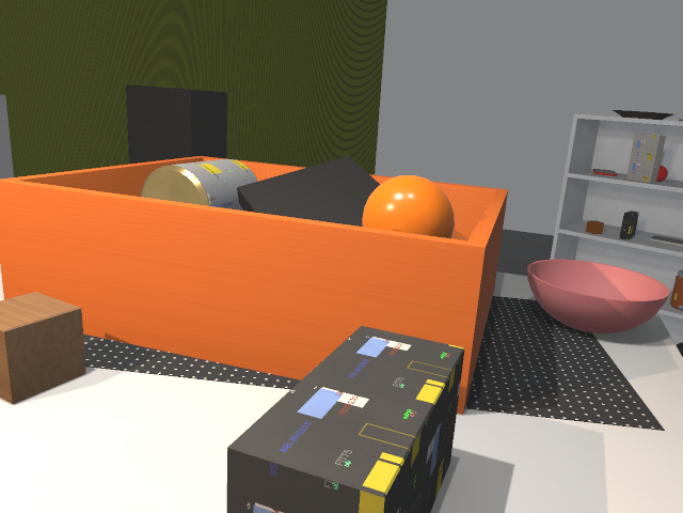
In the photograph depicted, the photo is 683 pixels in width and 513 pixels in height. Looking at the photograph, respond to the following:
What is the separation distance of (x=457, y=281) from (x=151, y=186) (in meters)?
0.316

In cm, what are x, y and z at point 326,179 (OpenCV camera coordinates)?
(-1.5, -7.5, 53.7)

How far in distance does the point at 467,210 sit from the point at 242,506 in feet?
1.567

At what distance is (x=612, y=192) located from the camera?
6.655ft

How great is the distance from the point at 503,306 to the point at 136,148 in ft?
5.236

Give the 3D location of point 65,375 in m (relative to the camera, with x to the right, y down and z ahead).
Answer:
(-0.191, 0.083, 0.396)

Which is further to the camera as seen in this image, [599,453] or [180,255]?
[180,255]

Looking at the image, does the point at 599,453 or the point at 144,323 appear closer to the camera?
the point at 599,453

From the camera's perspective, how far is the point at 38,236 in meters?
0.466

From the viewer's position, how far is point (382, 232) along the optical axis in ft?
1.216

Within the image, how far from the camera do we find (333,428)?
224mm

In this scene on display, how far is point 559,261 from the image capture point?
2.003 ft

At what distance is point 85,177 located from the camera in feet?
1.791

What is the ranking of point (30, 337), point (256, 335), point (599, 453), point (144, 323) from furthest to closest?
1. point (144, 323)
2. point (256, 335)
3. point (30, 337)
4. point (599, 453)

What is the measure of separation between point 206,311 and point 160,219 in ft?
0.253

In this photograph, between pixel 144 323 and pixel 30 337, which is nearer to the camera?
pixel 30 337

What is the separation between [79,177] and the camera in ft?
1.767

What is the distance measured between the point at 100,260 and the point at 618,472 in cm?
40.1

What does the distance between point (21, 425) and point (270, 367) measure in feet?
0.525

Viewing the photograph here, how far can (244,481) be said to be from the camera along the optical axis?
0.692 ft

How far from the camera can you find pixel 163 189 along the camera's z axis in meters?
0.523

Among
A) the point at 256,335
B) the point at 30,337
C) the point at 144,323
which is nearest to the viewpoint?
the point at 30,337

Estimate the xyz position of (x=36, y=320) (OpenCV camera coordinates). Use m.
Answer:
(-0.198, 0.041, 0.371)
